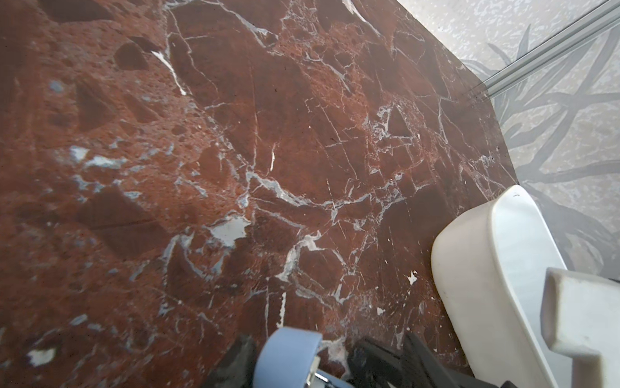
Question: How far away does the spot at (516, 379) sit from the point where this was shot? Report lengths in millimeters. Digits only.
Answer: 182

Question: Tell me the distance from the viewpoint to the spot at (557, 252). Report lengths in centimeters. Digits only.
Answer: 26.5

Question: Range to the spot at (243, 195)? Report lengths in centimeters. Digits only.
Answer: 15.7

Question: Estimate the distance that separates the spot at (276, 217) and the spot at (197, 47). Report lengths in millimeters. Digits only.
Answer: 112

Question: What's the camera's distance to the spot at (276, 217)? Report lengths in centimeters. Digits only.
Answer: 16.5

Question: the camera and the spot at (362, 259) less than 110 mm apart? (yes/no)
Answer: No.

